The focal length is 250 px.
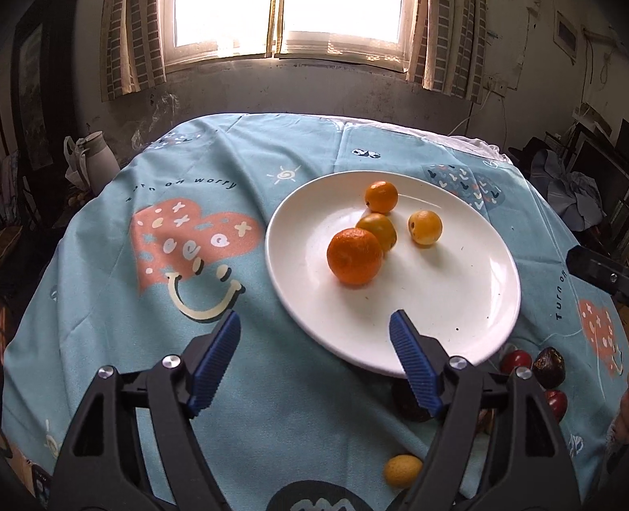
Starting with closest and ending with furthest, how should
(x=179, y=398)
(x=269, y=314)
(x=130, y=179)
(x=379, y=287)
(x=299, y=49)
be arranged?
(x=179, y=398), (x=269, y=314), (x=379, y=287), (x=130, y=179), (x=299, y=49)

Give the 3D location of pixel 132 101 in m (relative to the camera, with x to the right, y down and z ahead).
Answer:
(-0.865, -0.721, 0.759)

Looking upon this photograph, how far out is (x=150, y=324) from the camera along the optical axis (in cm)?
16.7

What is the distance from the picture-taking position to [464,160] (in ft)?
1.443

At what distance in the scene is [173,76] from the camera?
732 millimetres

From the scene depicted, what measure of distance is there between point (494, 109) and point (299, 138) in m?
1.111

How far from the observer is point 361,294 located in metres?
0.210

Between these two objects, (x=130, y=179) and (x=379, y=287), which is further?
(x=130, y=179)

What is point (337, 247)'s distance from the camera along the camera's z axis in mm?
196

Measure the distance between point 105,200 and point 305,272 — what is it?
1.005ft

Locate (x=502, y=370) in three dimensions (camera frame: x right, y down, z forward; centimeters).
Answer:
(16.7, 10.4, 15.6)

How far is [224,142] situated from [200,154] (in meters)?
0.057

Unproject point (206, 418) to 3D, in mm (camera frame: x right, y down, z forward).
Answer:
(-73, 112, 131)

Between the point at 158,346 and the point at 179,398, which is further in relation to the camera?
the point at 158,346

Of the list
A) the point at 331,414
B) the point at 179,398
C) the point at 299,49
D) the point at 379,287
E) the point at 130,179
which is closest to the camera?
the point at 179,398

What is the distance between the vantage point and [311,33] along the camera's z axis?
67.8cm

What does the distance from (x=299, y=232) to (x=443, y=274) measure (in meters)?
0.153

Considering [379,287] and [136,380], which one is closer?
[136,380]

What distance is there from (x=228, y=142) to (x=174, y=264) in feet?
0.778

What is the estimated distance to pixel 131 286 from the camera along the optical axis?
0.185 metres

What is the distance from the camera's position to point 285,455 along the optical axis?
122 mm

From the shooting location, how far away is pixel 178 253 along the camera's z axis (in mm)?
220

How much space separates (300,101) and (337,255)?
94.8cm
